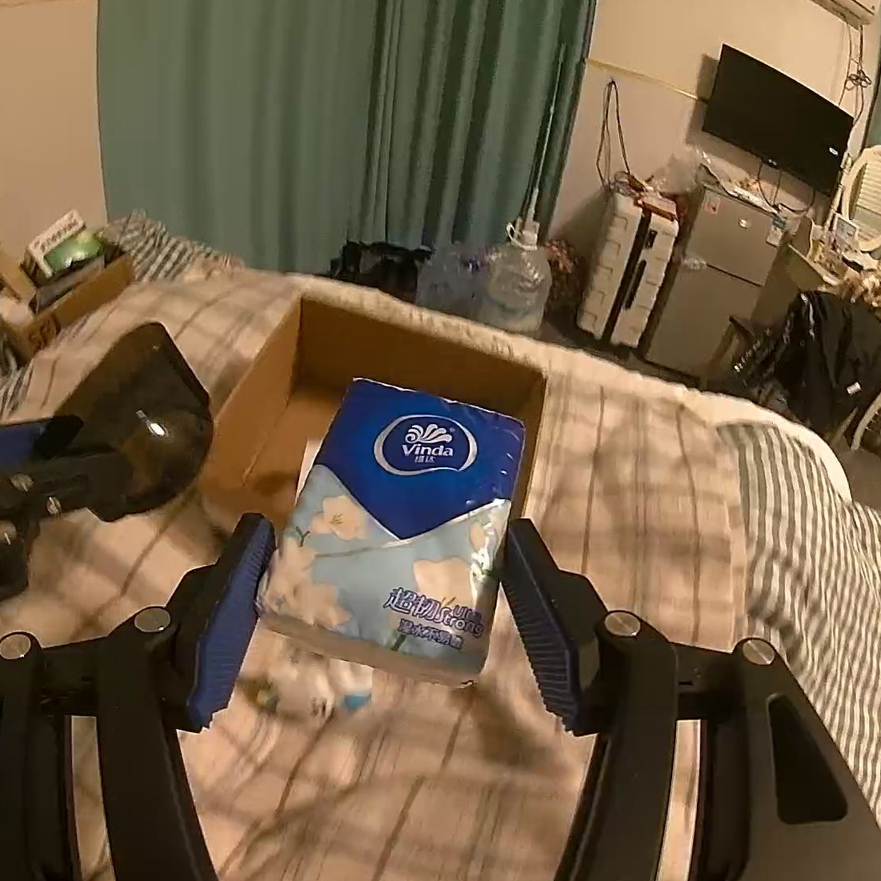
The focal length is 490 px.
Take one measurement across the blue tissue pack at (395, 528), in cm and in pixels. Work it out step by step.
Actual size ≈ 4.6 cm
Opposite edges: (295, 504), (499, 554)
Size in the image = √((499 - 295)² + (554 - 504)²) = 210 px
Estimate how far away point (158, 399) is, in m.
0.173
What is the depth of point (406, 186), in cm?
224.1
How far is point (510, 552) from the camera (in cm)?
9.8
